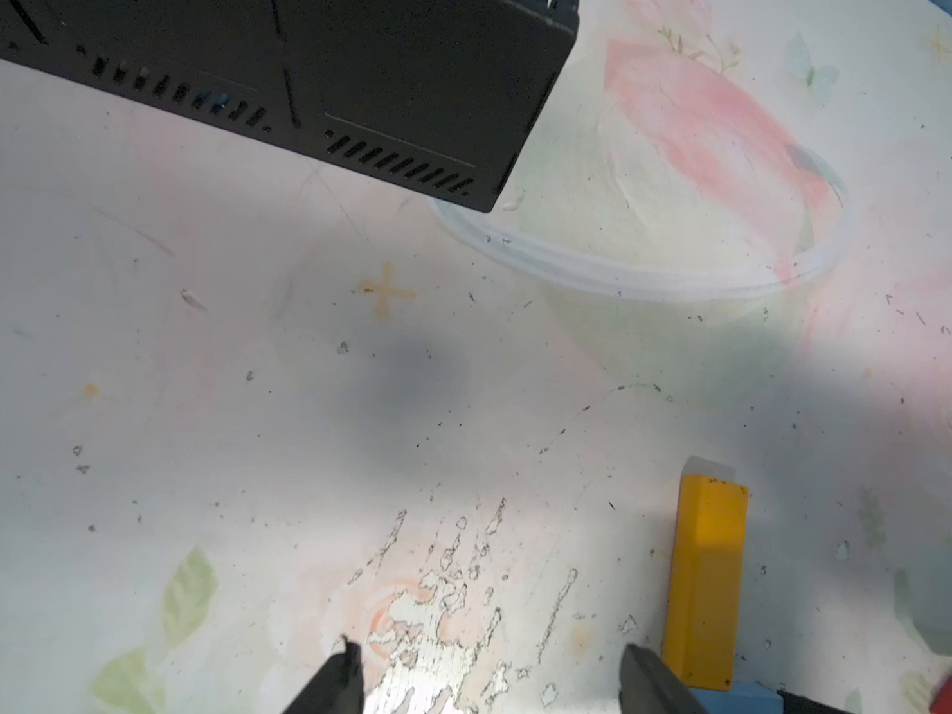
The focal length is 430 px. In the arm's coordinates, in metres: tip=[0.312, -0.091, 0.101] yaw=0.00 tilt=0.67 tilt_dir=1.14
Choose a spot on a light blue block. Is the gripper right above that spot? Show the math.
Light blue block: at (746, 708)
Spot straight below the gripper: (427, 560)
Error right in the image ≈ 0.147 m
Error up in the image ≈ -0.069 m
Image right, in the arm's axes = (cos(yaw), sin(yaw)) = (cos(0.00), sin(0.00)) = (1.000, 0.000)
Image up, in the arm's axes = (-sin(yaw), cos(yaw)) = (0.000, 1.000)
Move = error right · image right + error up · image up = 0.147 · (1.000, 0.000) + (-0.069) · (0.000, 1.000) = (0.147, -0.069) m
New position = tip + move = (0.312, -0.091) + (0.147, -0.069) = (0.459, -0.160) m
Distance to move = √(0.147² + (-0.069)²) = 0.162 m
Lined up (within 0.02 m)? 0.162 ≥ 0.02, so no
